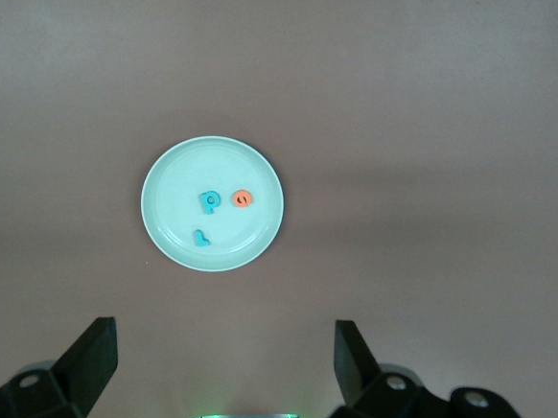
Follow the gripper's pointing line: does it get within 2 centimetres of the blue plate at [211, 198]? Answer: no
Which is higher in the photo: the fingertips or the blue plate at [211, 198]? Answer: The blue plate at [211, 198] is higher in the photo.
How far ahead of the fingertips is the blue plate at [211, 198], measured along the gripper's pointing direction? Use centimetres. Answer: The blue plate at [211, 198]: 37.7 centimetres.
